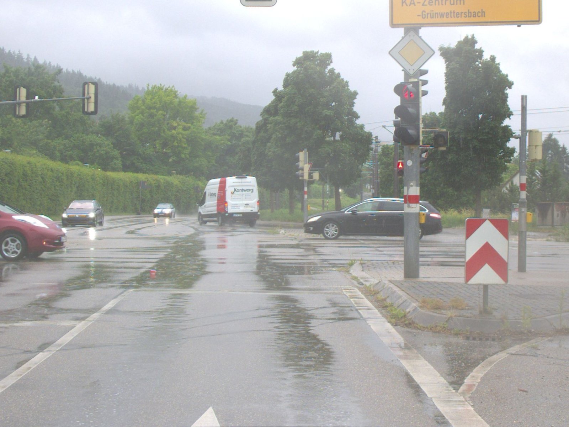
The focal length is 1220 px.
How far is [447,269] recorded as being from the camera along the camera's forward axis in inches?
552

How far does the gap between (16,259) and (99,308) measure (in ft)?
38.9

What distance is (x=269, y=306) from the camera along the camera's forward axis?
1597cm

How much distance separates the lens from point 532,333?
1355 cm

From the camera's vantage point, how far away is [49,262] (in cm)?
2544

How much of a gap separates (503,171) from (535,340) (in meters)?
46.9

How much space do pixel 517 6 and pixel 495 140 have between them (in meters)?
38.8

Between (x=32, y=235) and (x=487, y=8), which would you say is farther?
(x=32, y=235)

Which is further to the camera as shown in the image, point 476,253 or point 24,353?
point 476,253

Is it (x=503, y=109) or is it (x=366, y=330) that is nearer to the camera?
(x=366, y=330)

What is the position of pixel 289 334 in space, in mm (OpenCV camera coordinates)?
(54, 1316, 13344)

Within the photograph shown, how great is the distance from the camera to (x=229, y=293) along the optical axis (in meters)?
18.1

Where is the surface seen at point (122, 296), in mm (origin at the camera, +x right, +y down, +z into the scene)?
(-2326, 1182, 17493)

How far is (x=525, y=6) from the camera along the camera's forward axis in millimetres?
20795

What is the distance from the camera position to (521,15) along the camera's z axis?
68.2 feet

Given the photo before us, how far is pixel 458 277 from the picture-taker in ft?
46.0

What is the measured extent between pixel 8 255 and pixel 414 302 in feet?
49.7

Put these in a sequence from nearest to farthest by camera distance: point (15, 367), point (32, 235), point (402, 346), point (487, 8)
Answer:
point (15, 367)
point (402, 346)
point (487, 8)
point (32, 235)

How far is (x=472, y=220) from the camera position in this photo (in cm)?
1397

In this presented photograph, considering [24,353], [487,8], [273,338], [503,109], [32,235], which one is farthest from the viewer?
[503,109]

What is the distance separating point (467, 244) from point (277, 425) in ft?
21.0

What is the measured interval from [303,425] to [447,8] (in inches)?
555

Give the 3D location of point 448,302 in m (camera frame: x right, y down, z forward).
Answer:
(1.97, 1.06, 14.61)
